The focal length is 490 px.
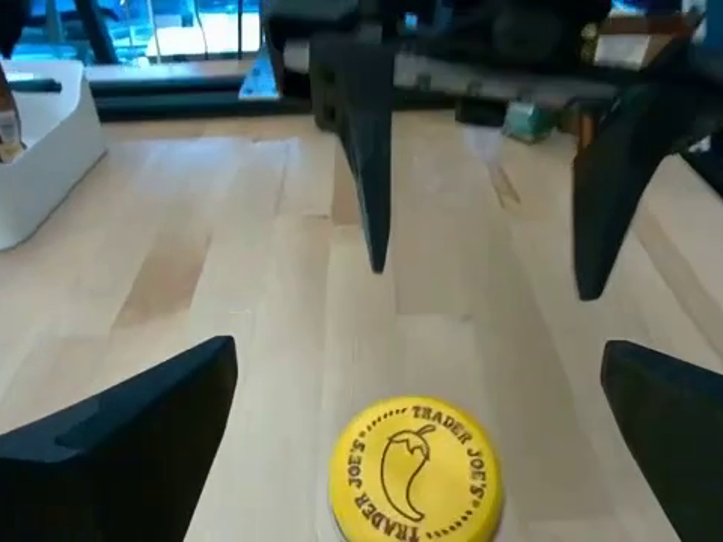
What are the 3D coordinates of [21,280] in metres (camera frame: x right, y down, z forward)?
(-0.251, 0.007, 0.358)

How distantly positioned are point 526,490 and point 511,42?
0.20m

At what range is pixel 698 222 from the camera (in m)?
0.38

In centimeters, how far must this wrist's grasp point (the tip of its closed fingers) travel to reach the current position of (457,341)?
20.1

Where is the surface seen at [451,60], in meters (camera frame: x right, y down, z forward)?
(0.034, -0.079, 0.184)

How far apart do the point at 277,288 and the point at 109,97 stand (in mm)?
393

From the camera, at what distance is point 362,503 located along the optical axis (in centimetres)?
12.8

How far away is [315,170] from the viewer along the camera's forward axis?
0.45 metres

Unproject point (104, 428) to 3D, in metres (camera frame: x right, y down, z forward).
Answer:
(-0.035, 0.021, 0.065)

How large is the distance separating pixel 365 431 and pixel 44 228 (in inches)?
15.04

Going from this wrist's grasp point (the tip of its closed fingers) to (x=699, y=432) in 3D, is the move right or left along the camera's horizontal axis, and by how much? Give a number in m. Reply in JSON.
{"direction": "right", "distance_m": 0.044}

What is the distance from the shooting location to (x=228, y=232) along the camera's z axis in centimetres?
39.1

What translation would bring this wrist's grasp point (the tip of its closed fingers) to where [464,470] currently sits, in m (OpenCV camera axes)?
(0.017, 0.034, 0.022)

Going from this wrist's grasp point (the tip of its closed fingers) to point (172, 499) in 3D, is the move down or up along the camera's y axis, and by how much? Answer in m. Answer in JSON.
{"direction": "down", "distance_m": 0.018}

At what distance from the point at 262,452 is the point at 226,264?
0.16 meters

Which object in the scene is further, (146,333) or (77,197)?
(77,197)

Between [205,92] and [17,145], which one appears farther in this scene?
[205,92]

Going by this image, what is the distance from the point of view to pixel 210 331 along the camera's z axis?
315mm

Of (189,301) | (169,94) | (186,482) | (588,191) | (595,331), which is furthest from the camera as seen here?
(169,94)

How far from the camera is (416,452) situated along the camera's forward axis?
136 mm

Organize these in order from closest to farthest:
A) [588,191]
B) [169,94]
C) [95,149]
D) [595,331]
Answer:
[588,191], [595,331], [95,149], [169,94]

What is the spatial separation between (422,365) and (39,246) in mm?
318

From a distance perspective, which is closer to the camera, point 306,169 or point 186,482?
point 186,482

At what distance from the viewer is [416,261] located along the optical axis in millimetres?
359

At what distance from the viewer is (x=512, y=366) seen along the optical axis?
0.29 meters

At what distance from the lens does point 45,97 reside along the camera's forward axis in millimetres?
472

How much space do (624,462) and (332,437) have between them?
0.488 ft
